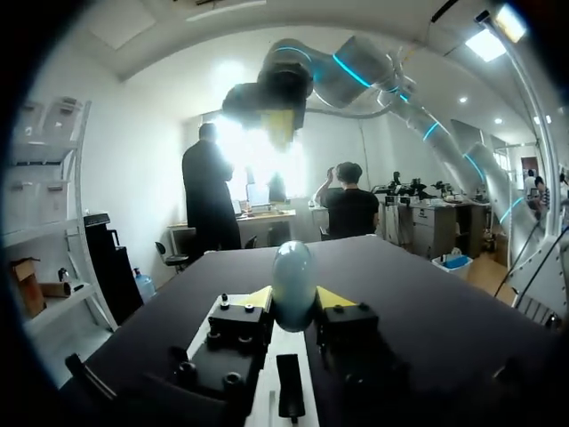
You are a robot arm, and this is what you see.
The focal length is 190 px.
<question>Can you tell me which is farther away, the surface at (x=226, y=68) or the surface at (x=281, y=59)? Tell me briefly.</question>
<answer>The surface at (x=226, y=68) is farther.</answer>
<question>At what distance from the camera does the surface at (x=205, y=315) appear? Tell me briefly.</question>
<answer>0.27 meters or so.</answer>
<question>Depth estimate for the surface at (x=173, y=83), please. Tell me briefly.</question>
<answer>Close to 1.52 meters.</answer>
